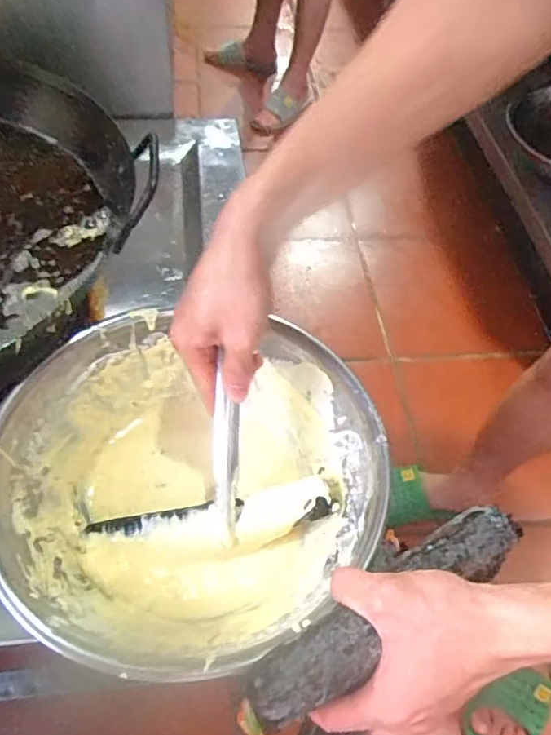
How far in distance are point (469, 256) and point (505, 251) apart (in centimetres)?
8.3

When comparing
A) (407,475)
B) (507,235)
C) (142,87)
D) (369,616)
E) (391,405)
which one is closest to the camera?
(369,616)

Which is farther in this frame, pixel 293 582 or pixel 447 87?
pixel 293 582

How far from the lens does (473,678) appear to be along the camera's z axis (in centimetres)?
28.2

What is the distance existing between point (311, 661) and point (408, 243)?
1.420m

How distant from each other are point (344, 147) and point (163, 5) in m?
0.580

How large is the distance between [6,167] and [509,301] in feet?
3.674

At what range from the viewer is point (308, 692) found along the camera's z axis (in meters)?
0.277

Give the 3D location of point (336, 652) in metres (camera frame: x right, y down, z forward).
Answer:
(0.032, 0.150, 0.290)

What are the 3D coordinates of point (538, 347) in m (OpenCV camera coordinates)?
(0.603, -0.046, 1.302)

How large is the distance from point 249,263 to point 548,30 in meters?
0.209

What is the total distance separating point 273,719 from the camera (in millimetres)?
269

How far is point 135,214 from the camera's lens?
0.472 metres

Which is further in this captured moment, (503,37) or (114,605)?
(114,605)

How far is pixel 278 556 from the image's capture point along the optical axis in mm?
428

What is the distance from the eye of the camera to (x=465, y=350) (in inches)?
51.96

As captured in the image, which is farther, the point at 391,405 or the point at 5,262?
the point at 391,405

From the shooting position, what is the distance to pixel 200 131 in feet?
2.710

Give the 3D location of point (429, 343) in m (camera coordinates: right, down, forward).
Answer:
(0.365, -0.057, 1.339)

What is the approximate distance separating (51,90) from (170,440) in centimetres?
43.0

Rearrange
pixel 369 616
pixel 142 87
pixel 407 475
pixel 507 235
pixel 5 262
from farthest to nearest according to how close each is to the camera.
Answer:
pixel 507 235 → pixel 407 475 → pixel 142 87 → pixel 5 262 → pixel 369 616

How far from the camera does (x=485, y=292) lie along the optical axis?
134.9 cm

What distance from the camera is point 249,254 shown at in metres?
0.347
